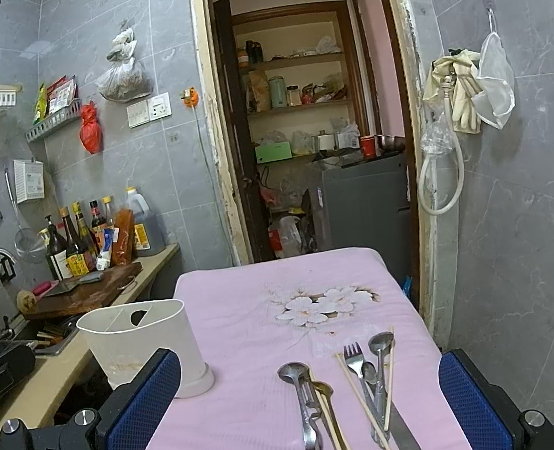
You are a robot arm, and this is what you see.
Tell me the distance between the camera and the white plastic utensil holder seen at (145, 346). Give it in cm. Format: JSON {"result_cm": 34.3}
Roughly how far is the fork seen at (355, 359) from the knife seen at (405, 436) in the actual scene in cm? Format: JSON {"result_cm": 14.3}
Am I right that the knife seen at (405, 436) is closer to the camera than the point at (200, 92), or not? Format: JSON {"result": true}
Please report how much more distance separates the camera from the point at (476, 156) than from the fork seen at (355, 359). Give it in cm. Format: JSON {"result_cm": 43.8}
